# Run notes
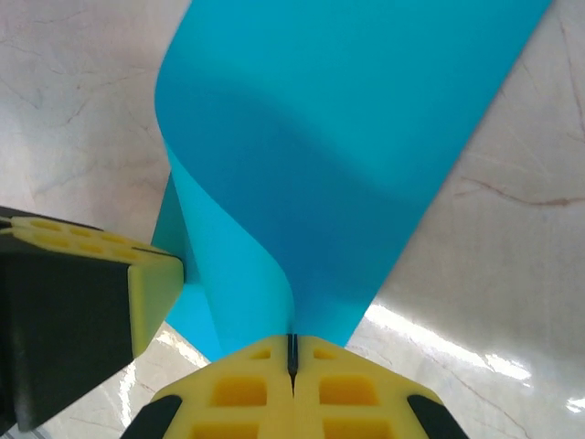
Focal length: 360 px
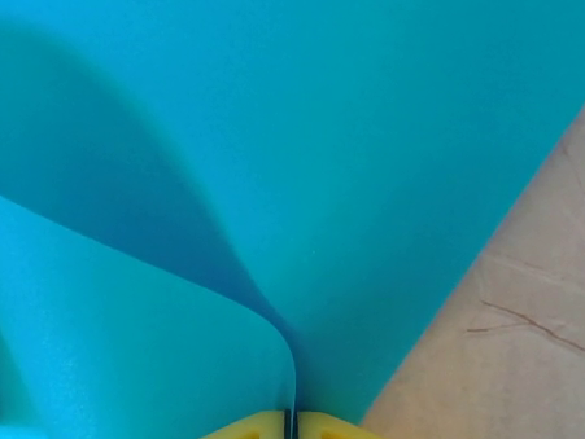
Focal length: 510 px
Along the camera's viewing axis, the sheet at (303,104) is 7.5 cm out.
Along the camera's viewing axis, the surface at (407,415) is 8.4 cm out.
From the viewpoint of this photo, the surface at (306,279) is 8.2 cm away.
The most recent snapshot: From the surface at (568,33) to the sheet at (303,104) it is 3.4 cm.
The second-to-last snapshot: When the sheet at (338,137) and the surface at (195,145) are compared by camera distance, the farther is the surface at (195,145).
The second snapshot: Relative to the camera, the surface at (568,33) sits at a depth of 6.2 cm.
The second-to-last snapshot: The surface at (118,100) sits 16.1 cm from the camera.
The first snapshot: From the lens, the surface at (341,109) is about 11.1 cm away.
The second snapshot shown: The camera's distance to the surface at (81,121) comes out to 8.9 cm.
